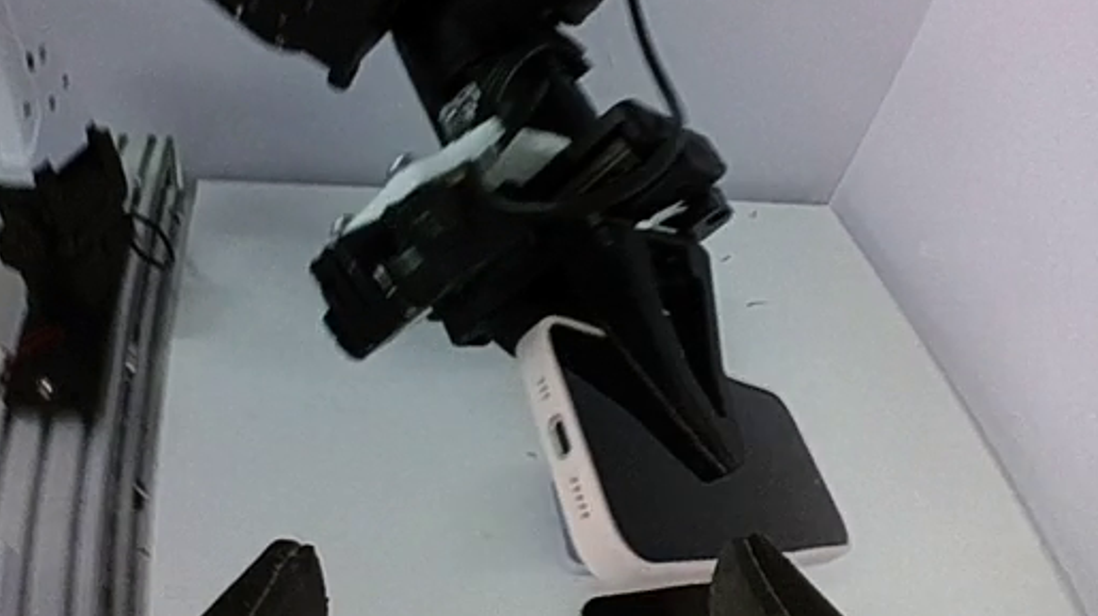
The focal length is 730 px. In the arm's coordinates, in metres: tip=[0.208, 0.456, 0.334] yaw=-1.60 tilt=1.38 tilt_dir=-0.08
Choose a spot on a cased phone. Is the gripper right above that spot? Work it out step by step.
Cased phone: pixel (657, 440)
Going straight down, the gripper lands: below the image
Gap right in the image ≈ 0.051 m
Gap up in the image ≈ 0.067 m
Image right, in the arm's axes = (cos(yaw), sin(yaw)) = (cos(-1.60), sin(-1.60)) = (-0.029, -1.000)
Image up, in the arm's axes = (-sin(yaw), cos(yaw)) = (1.000, -0.029)
Move = gap right × image right + gap up × image up = 0.051 × (-0.029, -1.000) + 0.067 × (1.000, -0.029) = (0.066, -0.053) m
New position = tip + move = (0.208, 0.456) + (0.066, -0.053) = (0.274, 0.403) m
Length of the move = √(0.066² + (-0.053)²) = 0.085 m
Lined up (within 0.02 m)? 0.085 ≥ 0.02, so no
